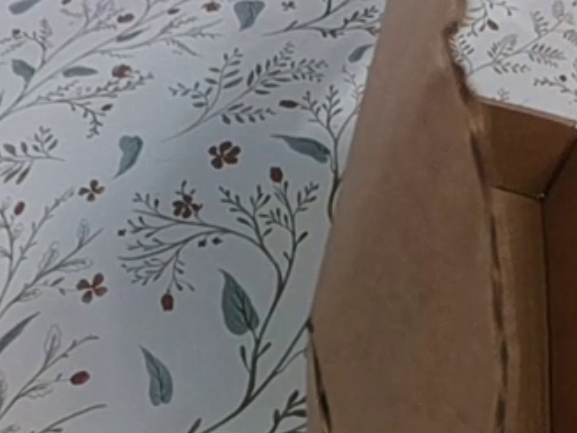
Taking depth into account, the spot at (282, 169) and the spot at (182, 428) are 134 millimeters apart.
When the spot at (547, 69) and the spot at (182, 428) are compared by camera distance, the farther is the spot at (547, 69).
The difference in camera distance, the spot at (282, 169) minus the spot at (576, 168), is 45 millimeters.
Seen from the camera, the spot at (507, 169) lies at a depth of 272 millimeters.
Along the camera's viewing axis, the spot at (44, 69) is 342 millimeters out.
Looking through the camera, the spot at (0, 206) is about 282 millimeters away.
distance from the spot at (507, 169) to the spot at (44, 69) is roughly 271 millimeters
The straight-line distance between the spot at (547, 69) and the spot at (576, 168) is 125 millimeters.
